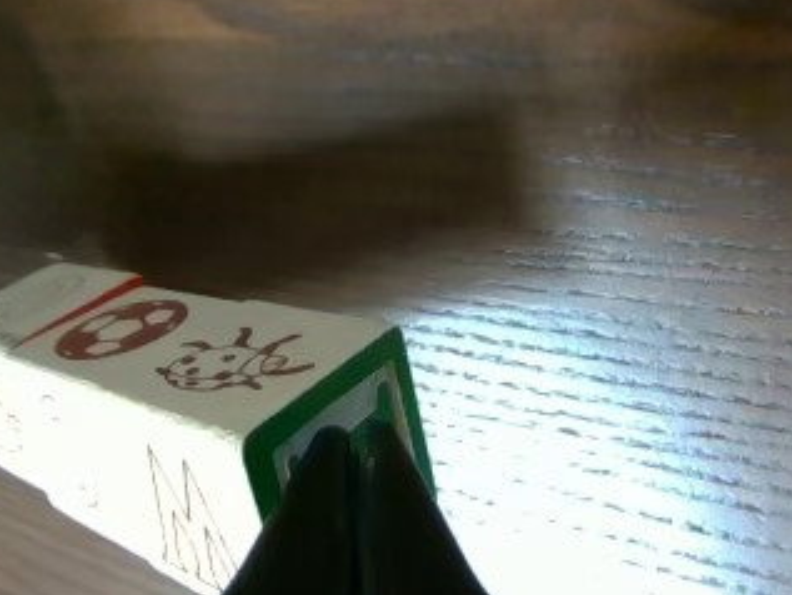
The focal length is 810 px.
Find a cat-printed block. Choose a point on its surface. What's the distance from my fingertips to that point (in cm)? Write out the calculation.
Where the fingertips would meet: pixel (333, 492), depth ≈ 9.5 cm
Cat-printed block: pixel (151, 396), depth ≈ 10.7 cm
Forward = object depth − fingertip depth = 10.7 − 9.5 = 1.2 cm
Right of the fingertips ≈ -2.4 cm
Down from the fingertips ≈ -0.8 cm
Total distance = √(forward² + right² + down²) = √(1.2² + (-2.4)² + (-0.8)²) = 2.8 cm
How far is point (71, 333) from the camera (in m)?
0.131
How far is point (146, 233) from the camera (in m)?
0.181
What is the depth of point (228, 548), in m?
0.100
